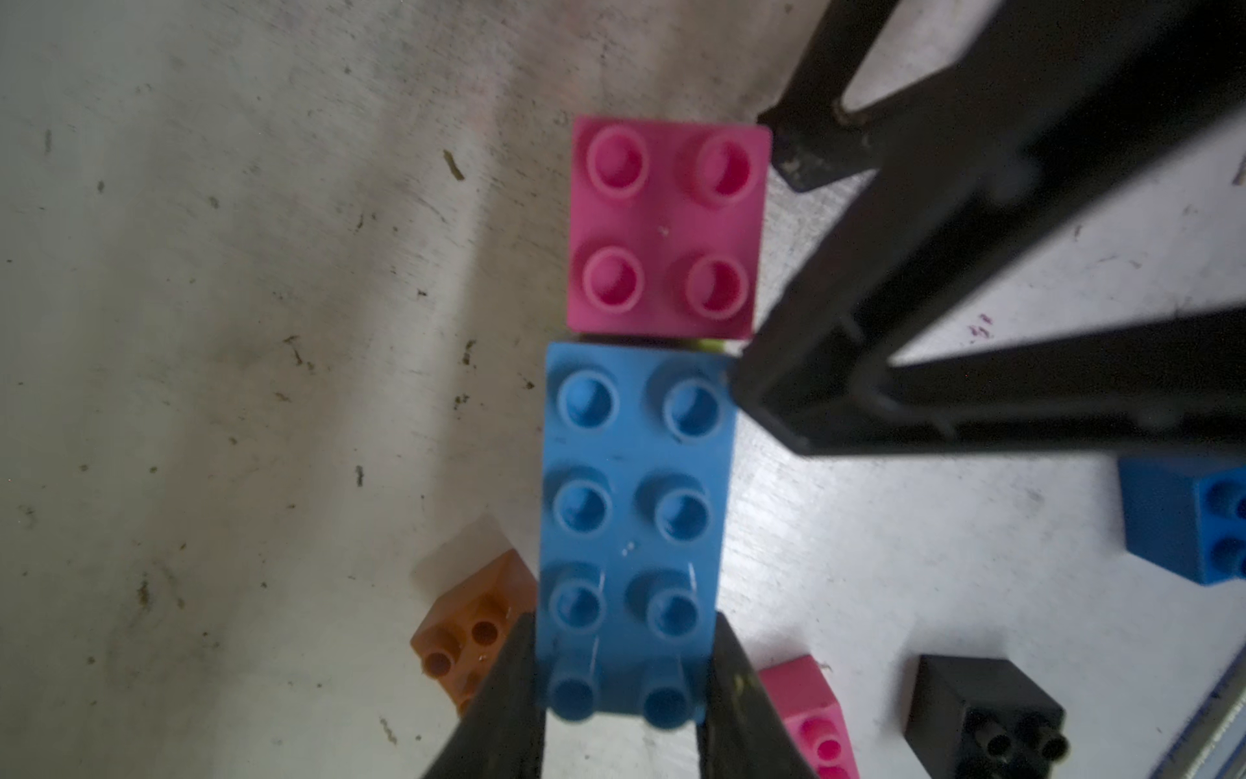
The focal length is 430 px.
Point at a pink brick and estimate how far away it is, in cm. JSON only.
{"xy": [667, 226], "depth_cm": 6.9}
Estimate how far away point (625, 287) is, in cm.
7.1
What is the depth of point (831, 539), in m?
0.14
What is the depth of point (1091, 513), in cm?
13.9
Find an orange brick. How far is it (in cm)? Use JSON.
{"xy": [464, 627], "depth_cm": 12.2}
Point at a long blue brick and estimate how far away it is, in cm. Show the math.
Pixel: (633, 498)
Edge pixels: (539, 531), (722, 541)
Size in pixels = sqrt((722 - 539)^2 + (541 - 531)^2) = 183 px
True size: about 3.4 cm
Depth = focal length * true size / size in pixels = 430 * 3.4 / 183 = 8.0 cm
